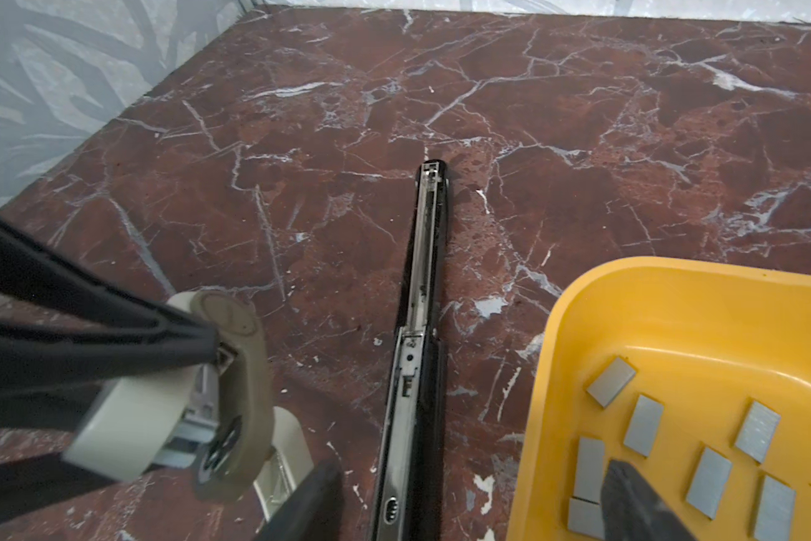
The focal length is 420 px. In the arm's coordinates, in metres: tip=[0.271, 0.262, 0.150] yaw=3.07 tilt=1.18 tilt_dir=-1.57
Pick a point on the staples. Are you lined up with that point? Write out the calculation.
Staples: pixel (708, 482)
Spot straight below the gripper: (503, 533)
Gap right in the image ≈ 0.092 m
Gap up in the image ≈ 0.023 m
Image right, in the arm's axes = (cos(yaw), sin(yaw)) = (cos(3.07), sin(3.07)) = (-0.997, 0.072)
Image up, in the arm's axes = (-sin(yaw), cos(yaw)) = (-0.072, -0.997)
Move = gap right × image right + gap up × image up = 0.092 × (-0.997, 0.072) + 0.023 × (-0.072, -0.997) = (-0.093, -0.016) m
Goal = tip + move = (0.271, 0.262) + (-0.093, -0.016) = (0.178, 0.246) m
Distance to move = √((-0.093)² + (-0.016)²) = 0.094 m
Lined up (within 0.02 m)? 0.094 ≥ 0.02, so no
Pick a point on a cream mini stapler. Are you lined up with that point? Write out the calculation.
Cream mini stapler: pixel (143, 433)
Spot straight below the gripper: (503, 533)
Gap right in the image ≈ -0.072 m
Gap up in the image ≈ 0.009 m
Image right, in the arm's axes = (cos(yaw), sin(yaw)) = (cos(3.07), sin(3.07)) = (-0.997, 0.072)
Image up, in the arm's axes = (-sin(yaw), cos(yaw)) = (-0.072, -0.997)
Move = gap right × image right + gap up × image up = -0.072 × (-0.997, 0.072) + 0.009 × (-0.072, -0.997) = (0.071, -0.014) m
Goal = tip + move = (0.271, 0.262) + (0.071, -0.014) = (0.342, 0.248) m
Distance to move = √(0.071² + (-0.014)²) = 0.072 m
Lined up (within 0.02 m)? 0.072 ≥ 0.02, so no
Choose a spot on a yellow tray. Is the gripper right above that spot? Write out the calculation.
Yellow tray: pixel (727, 269)
Spot straight below the gripper: (503, 533)
Gap right in the image ≈ 0.113 m
Gap up in the image ≈ 0.094 m
Image right, in the arm's axes = (cos(yaw), sin(yaw)) = (cos(3.07), sin(3.07)) = (-0.997, 0.072)
Image up, in the arm's axes = (-sin(yaw), cos(yaw)) = (-0.072, -0.997)
Move = gap right × image right + gap up × image up = 0.113 × (-0.997, 0.072) + 0.094 × (-0.072, -0.997) = (-0.119, -0.086) m
Goal = tip + move = (0.271, 0.262) + (-0.119, -0.086) = (0.152, 0.176) m
Distance to move = √((-0.119)² + (-0.086)²) = 0.147 m
Lined up (within 0.02 m)? 0.147 ≥ 0.02, so no
